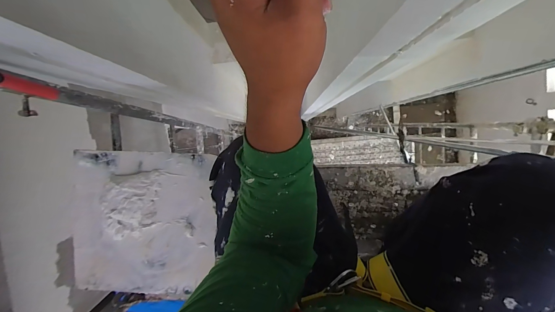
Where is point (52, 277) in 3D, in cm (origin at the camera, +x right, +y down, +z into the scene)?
(-105.1, 57.1, 129.3)

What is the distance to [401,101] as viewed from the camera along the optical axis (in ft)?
7.579

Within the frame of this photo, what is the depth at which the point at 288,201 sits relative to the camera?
289 millimetres

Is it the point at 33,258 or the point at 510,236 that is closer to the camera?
the point at 510,236

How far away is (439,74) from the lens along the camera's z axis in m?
1.979

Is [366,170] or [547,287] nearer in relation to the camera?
[547,287]

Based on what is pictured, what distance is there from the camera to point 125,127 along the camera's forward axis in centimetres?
180.4

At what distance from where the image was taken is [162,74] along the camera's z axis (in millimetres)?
1047

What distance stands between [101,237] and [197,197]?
1.062 feet

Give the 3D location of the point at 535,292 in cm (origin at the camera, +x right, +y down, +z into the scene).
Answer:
(31.1, 16.5, 33.0)

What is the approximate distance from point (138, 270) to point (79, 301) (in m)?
0.962

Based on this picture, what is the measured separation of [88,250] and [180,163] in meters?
0.386

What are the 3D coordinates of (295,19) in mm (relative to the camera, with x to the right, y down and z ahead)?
(11, -81, 164)

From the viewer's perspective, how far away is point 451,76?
193.0 centimetres

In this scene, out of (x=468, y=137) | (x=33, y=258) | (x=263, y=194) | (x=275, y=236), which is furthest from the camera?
(x=468, y=137)

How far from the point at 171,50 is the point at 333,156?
2.150 metres

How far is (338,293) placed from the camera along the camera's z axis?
0.428 metres

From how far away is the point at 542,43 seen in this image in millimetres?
1144

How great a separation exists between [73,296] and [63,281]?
13.0cm

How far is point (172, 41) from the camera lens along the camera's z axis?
1024 millimetres

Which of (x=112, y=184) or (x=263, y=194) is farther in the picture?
(x=112, y=184)

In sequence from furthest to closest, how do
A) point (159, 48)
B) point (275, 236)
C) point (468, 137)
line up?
point (468, 137) → point (159, 48) → point (275, 236)

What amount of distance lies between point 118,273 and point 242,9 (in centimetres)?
88.7
